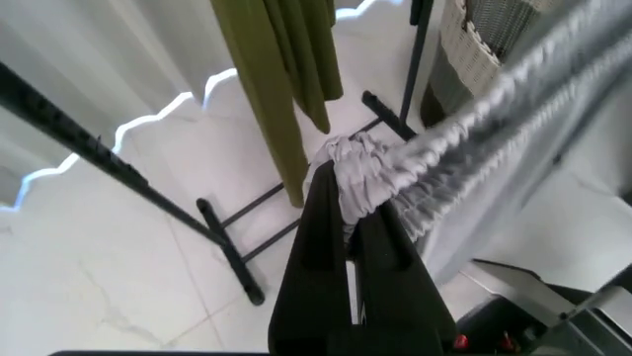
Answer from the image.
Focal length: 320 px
In this picture, how far from the camera is the spot at pixel x=181, y=72?

around 118.9 centimeters

What's the camera depth reading for the spot at pixel x=275, y=233?

around 102.9 centimeters

Does the camera see the spot at pixel x=215, y=98 at a greater distance than the spot at pixel x=70, y=20? (Y/N)

Y

What's the camera's distance to the spot at pixel x=89, y=228?

around 111.3 centimeters

Is the spot at pixel x=167, y=146 out past 300 centimeters from the camera? (Y/N)

N

